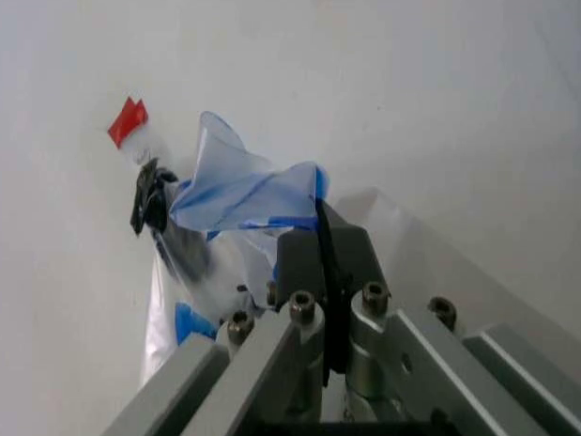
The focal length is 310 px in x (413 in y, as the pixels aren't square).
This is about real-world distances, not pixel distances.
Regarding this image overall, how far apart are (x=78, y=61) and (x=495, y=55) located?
495 mm

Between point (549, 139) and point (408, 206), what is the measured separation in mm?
141

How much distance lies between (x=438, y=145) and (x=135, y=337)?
0.433 meters

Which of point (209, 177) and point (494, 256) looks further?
point (494, 256)

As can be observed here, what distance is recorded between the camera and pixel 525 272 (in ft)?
1.065

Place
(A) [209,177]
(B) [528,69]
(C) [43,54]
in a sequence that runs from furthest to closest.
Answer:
(C) [43,54]
(B) [528,69]
(A) [209,177]

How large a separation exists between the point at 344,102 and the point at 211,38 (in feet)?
0.544

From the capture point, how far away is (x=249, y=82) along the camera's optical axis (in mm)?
355

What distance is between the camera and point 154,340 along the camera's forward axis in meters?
0.371

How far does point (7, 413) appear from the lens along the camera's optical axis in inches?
19.41

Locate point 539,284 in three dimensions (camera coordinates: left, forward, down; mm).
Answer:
(-262, 323, 52)

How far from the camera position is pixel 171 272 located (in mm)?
367

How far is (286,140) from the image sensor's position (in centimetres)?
35.5

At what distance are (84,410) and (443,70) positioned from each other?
0.603 meters

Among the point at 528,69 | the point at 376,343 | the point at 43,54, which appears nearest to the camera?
the point at 376,343

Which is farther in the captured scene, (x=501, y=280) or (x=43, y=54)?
(x=43, y=54)

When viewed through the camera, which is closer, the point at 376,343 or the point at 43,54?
the point at 376,343

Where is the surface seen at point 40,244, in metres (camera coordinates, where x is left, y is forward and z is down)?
(0.371, 0.442, 0.030)

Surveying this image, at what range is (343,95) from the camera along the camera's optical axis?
33.7 cm

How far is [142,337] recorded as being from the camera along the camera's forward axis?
42.6 centimetres

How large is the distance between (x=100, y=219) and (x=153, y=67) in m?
0.175

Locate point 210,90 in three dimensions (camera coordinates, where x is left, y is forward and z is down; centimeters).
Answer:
(9.6, 36.5, -11.5)

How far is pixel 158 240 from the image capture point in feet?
1.198
